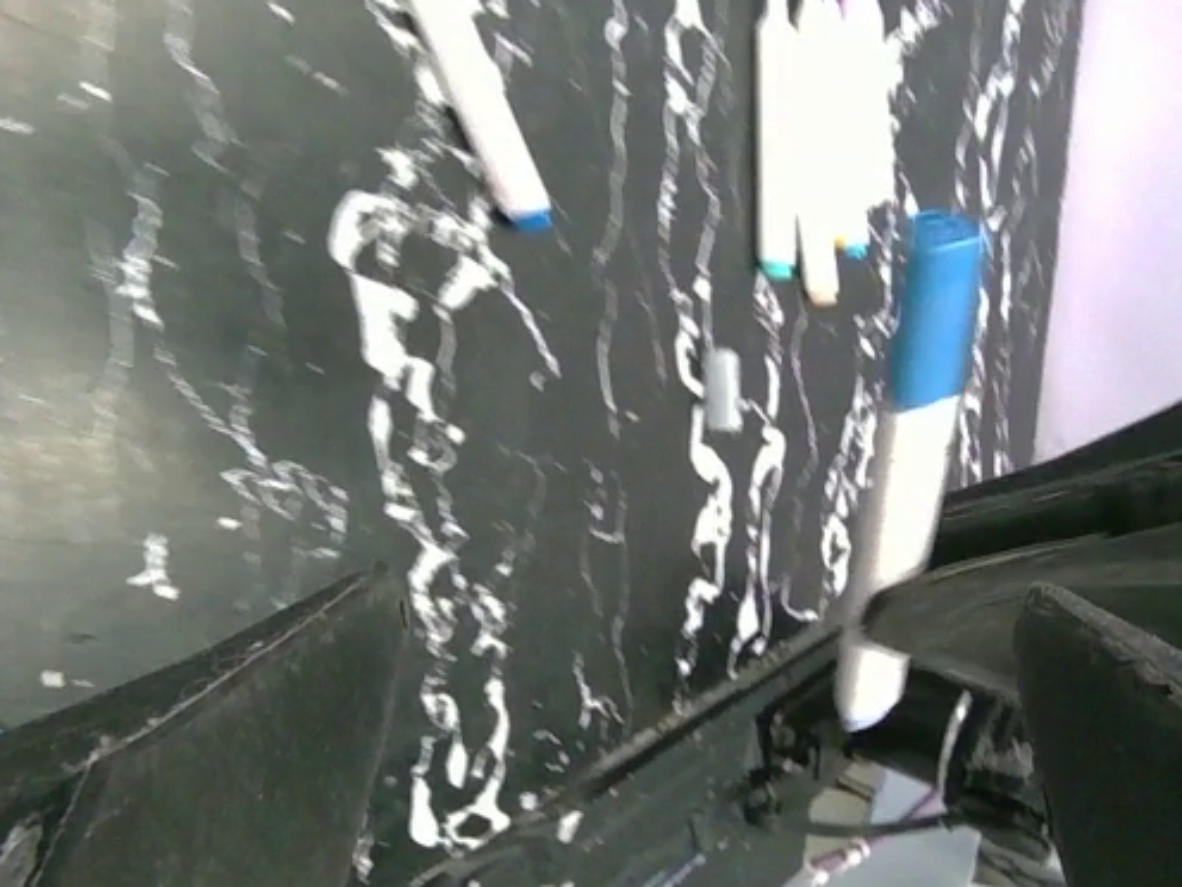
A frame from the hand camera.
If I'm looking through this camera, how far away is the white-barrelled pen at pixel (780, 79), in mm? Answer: 391 mm from the camera.
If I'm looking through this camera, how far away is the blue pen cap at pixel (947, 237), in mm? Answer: 149 mm from the camera.
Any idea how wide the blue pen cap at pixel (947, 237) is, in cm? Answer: My estimate is 1.2 cm.
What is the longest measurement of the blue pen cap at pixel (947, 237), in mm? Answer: Looks like 30 mm.
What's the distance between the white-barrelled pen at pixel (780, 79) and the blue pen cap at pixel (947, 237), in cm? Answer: It's about 26.8 cm.
